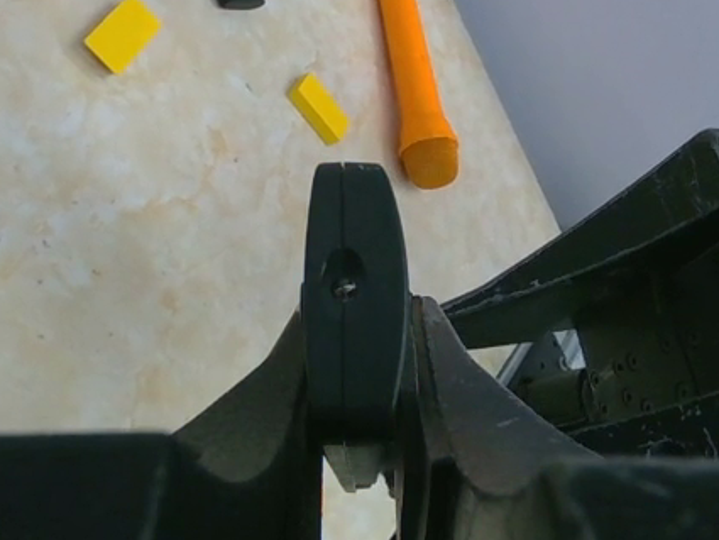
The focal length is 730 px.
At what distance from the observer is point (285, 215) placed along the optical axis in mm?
486

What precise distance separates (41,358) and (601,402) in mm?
245

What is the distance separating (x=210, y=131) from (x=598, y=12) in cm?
50.4

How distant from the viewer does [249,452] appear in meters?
0.080

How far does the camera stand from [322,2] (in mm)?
585

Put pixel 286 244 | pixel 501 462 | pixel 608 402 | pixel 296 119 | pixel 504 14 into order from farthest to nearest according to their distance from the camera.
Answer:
pixel 504 14 > pixel 296 119 > pixel 286 244 > pixel 608 402 > pixel 501 462

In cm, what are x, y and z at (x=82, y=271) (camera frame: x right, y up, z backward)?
(-13.7, 0.0, -36.5)

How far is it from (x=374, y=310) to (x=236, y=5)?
45.3 cm

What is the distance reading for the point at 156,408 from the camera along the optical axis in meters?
0.378

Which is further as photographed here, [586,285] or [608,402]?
[608,402]

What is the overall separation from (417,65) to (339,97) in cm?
8.8

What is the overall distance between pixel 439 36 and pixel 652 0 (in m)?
0.227

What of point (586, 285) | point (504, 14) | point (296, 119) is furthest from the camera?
point (504, 14)

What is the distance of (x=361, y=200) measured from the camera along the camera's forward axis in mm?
98

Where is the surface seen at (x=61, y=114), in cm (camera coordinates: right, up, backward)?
(-15.5, 8.1, -37.7)

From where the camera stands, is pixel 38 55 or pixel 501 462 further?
pixel 38 55

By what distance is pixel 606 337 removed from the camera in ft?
0.785

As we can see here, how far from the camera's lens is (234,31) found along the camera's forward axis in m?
0.495

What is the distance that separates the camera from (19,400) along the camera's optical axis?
12.87 inches

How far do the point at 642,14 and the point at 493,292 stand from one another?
2.125 ft

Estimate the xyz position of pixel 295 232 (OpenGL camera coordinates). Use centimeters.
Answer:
(-4.3, 2.5, -49.0)

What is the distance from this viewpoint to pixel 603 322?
24.0cm

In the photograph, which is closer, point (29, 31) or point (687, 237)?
point (687, 237)
